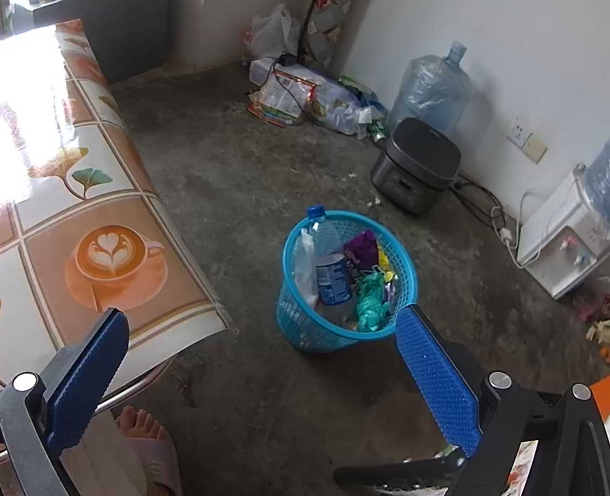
Tell me the distance from the viewpoint to the blue can @ [334, 278]. -> 0.582 m or so.
Taking 0.24 m as the threshold, is the green crumpled bag @ [372, 300] beyond it from the camera? (yes/no) -> yes
is the spot at [228, 123] further away than 1.7 m from cam
(yes/no) -> no
Ranking the black cooker @ [414, 173] and the blue cap @ [315, 211] by distance from the camera, which comes out farther? -> The black cooker is further away.
Looking at this photo, what's the depth of the purple wrapper @ [363, 246]? -> I'd estimate 0.620 m.
Estimate how far from the lens the spot at [432, 234] is. -> Maybe 1.013 m.
please estimate depth for the pink slipper @ [152, 454] -> Its depth is about 0.425 m.
Depth check: which is nearer the camera, the spot at [415, 316] or the spot at [314, 63]? -> The spot at [415, 316] is in front.
